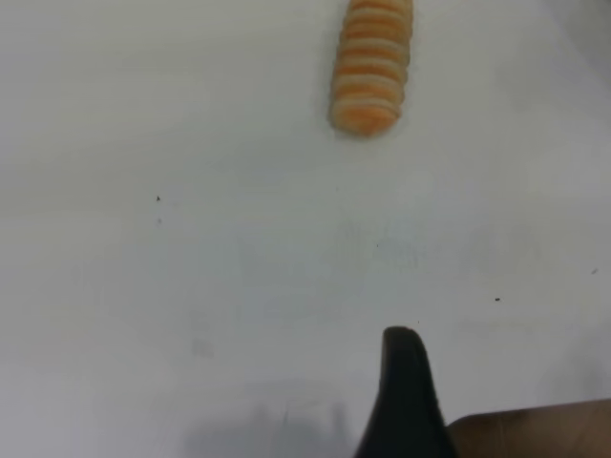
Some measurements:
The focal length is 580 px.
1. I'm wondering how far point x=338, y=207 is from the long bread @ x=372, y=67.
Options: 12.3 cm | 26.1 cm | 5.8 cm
12.3 cm
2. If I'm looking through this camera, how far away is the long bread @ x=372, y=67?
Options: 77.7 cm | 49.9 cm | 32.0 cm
49.9 cm
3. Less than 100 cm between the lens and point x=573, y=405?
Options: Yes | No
Yes
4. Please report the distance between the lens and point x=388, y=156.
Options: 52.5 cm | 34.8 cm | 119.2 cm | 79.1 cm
52.5 cm
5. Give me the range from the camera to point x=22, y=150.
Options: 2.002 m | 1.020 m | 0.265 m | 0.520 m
0.520 m
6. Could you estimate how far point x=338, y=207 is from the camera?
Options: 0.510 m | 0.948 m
0.510 m
